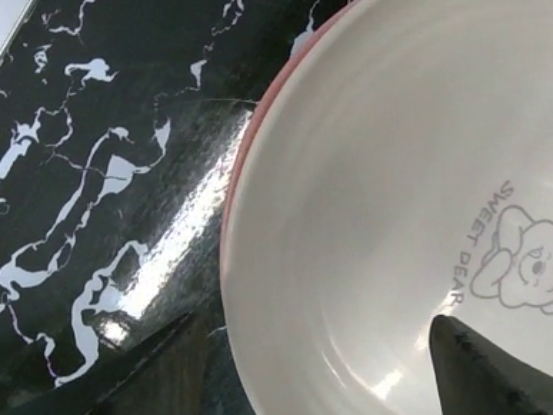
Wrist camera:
(1) how far away is the spot at pixel (232, 294) from the camera in this shot
Give it in millimeters.
Solution: Close to 158 mm.
(2) What's the distance from my viewpoint to the spot at pixel (7, 160) in millimeters?
Solution: It's 282 mm away.
(3) In this picture, how far from the camera is the spot at pixel (435, 243) in millimeters?
Solution: 192 mm, roughly.
(4) Find the distance between the spot at pixel (7, 160) and the spot at pixel (452, 118). Give it in millimeters.
Solution: Around 212 mm.
(5) depth from camera for the spot at pixel (519, 192)
Give it in millimeters.
Solution: It's 191 mm away.
